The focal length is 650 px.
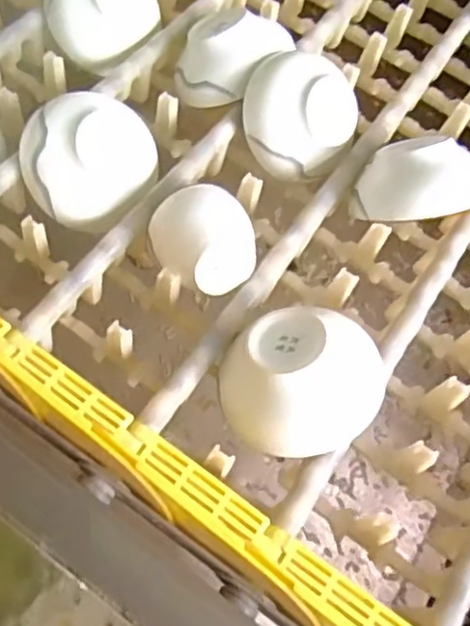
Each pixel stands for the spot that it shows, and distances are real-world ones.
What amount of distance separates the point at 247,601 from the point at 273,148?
328 millimetres

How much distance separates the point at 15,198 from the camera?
0.52 meters

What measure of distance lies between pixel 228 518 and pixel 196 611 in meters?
0.05

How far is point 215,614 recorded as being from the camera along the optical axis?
36.0 centimetres

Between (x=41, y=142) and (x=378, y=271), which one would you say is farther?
(x=378, y=271)

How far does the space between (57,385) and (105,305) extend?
9.8 centimetres

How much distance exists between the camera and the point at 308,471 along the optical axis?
41.3 centimetres

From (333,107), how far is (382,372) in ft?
0.73

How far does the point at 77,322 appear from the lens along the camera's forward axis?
0.48 metres

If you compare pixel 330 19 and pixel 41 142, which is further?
pixel 330 19

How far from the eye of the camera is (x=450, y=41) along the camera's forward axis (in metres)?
0.61

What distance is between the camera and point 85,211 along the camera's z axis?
494 millimetres

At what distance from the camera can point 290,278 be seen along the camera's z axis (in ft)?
1.72

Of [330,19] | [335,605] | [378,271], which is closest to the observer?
[335,605]

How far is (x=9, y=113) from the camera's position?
521 millimetres

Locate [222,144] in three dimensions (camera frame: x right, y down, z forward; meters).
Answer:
(-0.010, -0.139, 0.530)

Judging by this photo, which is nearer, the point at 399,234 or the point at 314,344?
the point at 314,344

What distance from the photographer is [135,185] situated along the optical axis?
0.51 metres

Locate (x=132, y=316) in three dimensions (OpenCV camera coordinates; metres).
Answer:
(-0.078, 0.002, 0.496)

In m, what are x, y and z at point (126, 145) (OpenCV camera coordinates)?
(-0.087, -0.135, 0.515)

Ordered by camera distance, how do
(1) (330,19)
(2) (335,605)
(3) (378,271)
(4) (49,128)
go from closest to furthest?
(2) (335,605)
(4) (49,128)
(3) (378,271)
(1) (330,19)

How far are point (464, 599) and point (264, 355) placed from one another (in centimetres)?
17.9

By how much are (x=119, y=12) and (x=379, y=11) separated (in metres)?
0.30
